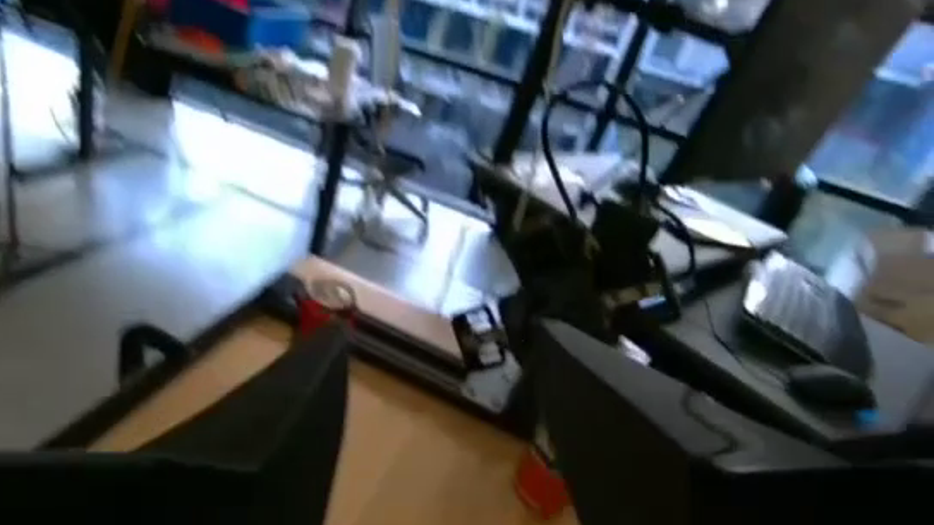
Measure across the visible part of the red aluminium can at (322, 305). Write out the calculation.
Physical span ≈ 5.8 cm
Edges: (299, 307), (354, 304)
Apparent span = √((354 - 299)² + (307 - 304)²) = 55 px
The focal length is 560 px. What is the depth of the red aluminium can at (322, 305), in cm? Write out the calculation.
Distance from the camera = focal length × physical span / apparent span = 560 × 5.8 / 55 = 59.1 cm
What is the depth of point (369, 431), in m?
0.603
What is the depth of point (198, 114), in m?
3.815
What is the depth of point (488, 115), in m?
3.411
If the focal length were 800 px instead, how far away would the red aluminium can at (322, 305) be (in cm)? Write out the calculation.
Distance from the camera = focal length × physical span / apparent span = 800 × 5.8 / 55 = 84.4 cm
